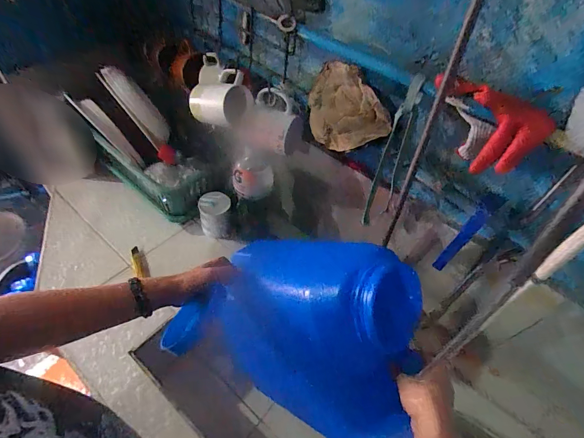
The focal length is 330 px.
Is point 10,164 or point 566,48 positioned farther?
point 10,164

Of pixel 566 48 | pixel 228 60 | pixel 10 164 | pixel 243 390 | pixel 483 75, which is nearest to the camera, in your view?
pixel 566 48

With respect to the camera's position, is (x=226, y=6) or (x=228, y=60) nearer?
(x=226, y=6)

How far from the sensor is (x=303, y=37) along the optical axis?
22.07 inches

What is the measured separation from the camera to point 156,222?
2.815 feet

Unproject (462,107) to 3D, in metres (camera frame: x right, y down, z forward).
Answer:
(0.232, -0.151, 0.451)

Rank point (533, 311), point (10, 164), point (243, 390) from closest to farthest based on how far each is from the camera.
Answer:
1. point (533, 311)
2. point (243, 390)
3. point (10, 164)

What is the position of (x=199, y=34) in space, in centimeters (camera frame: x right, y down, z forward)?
(-19.9, -39.6, 71.4)

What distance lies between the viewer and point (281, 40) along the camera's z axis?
1.932 ft

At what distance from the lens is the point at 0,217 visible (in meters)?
1.51

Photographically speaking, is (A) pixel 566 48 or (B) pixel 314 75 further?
(B) pixel 314 75

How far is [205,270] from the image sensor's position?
0.52 m

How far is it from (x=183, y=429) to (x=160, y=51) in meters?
0.81

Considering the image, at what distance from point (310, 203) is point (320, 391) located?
1.322ft

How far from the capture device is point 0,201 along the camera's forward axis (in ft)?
4.85

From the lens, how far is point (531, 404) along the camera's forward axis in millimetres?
665

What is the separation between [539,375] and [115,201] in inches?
41.29

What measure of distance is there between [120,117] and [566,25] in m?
0.81

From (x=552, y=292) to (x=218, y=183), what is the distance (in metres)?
0.71

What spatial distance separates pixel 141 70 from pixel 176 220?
1.280ft

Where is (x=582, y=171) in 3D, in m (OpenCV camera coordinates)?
(0.373, -0.061, 0.426)

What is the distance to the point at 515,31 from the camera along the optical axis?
0.40m

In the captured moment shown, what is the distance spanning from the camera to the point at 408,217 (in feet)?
2.12
